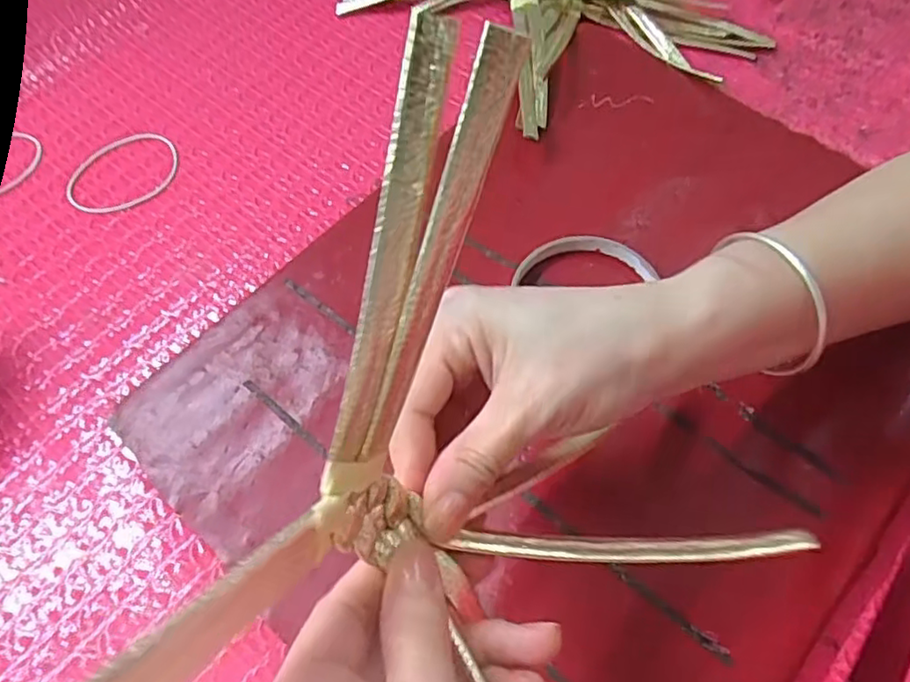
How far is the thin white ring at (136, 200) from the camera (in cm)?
41.8
